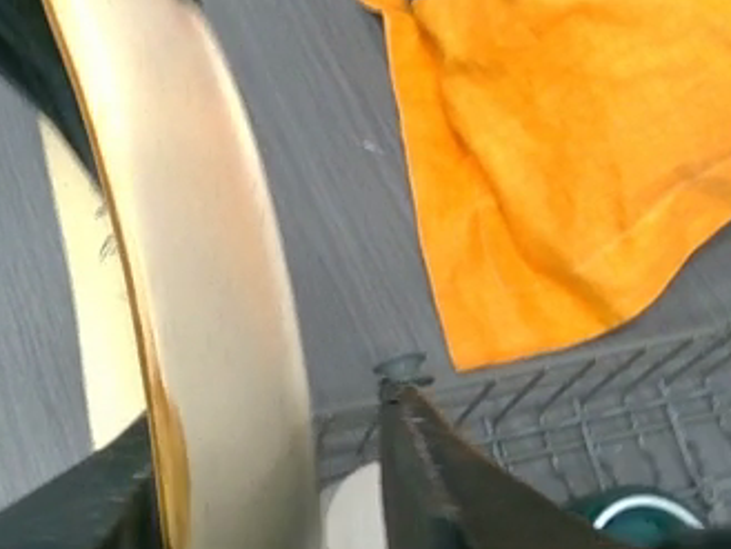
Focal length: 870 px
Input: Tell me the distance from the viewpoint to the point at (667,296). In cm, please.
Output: Maybe 58.9 cm.
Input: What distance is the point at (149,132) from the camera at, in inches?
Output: Somewhere near 4.2 in.
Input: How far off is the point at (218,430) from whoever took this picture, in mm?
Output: About 108 mm from the camera.
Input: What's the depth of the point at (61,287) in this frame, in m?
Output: It's 0.521 m away.
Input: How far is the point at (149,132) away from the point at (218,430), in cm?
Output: About 3.8 cm, straight-line.
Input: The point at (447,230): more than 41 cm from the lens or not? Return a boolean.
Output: True
